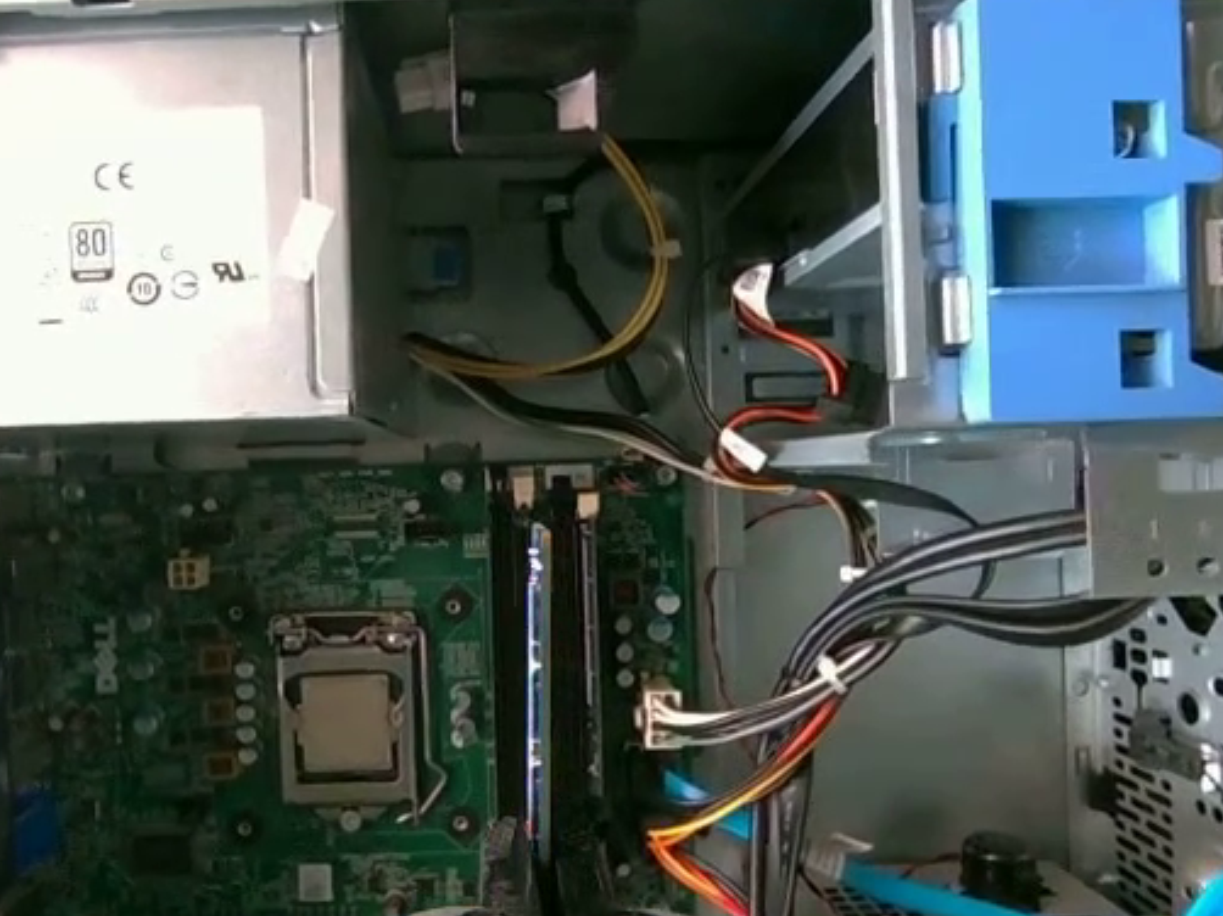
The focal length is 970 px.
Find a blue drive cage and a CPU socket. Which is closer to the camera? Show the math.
Blue drive cage: pixel (1065, 164), depth ~ 17.6 cm
CPU socket: pixel (352, 666), depth ~ 33.0 cm
Depths: 17.6 < 33.0
Closer: blue drive cage
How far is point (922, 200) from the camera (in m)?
0.188
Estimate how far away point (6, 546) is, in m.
0.312
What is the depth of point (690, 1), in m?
0.192
